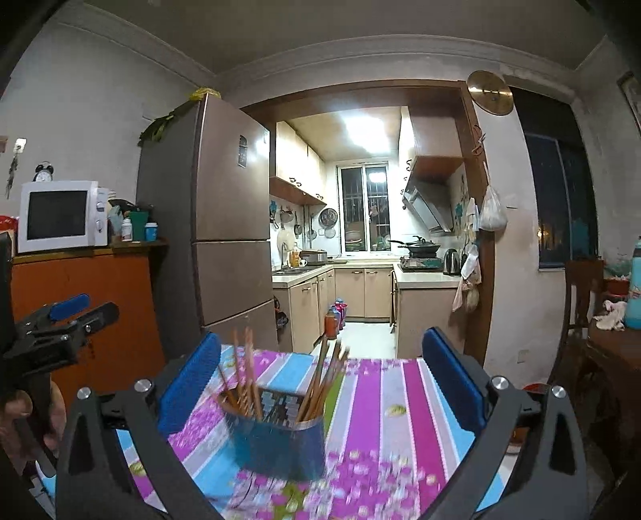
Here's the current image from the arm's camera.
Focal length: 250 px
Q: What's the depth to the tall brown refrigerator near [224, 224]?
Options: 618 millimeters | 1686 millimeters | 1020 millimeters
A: 1020 millimeters
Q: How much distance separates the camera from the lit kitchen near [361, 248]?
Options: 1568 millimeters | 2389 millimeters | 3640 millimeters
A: 3640 millimeters
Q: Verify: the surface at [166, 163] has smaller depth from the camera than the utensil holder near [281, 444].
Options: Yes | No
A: No
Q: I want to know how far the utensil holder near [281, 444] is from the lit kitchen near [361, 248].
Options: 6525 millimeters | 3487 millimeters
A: 3487 millimeters
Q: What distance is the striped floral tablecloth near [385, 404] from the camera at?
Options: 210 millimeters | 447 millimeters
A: 447 millimeters
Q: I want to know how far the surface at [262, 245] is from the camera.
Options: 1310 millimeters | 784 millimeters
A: 1310 millimeters
